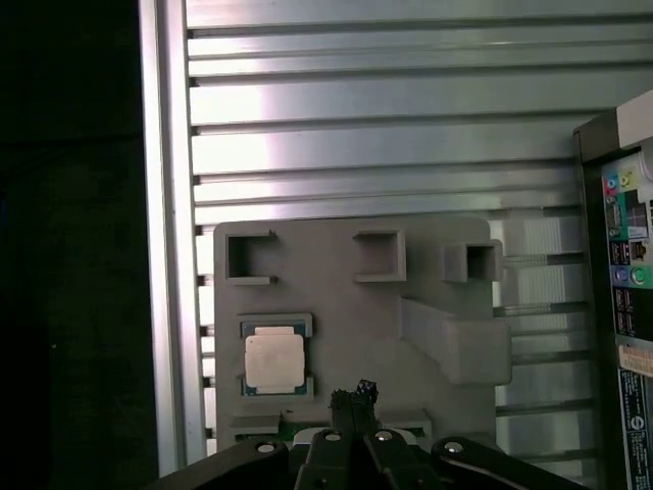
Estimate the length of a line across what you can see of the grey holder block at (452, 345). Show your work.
Actual size ≈ 2.7 cm
Edges: (446, 377), (459, 318)
Apparent size = √((459 − 446)² + (377 − 318)²) = 60 px
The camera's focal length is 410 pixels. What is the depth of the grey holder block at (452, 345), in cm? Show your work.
Depth = focal length × actual size / apparent size = 410 × 2.7 / 60 = 18.4 cm
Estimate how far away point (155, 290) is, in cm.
31.7
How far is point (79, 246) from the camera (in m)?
1.139
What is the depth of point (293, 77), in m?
0.327
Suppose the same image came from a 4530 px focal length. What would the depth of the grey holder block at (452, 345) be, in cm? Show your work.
Depth = focal length × actual size / apparent size = 4530 × 2.7 / 60 = 203.8 cm
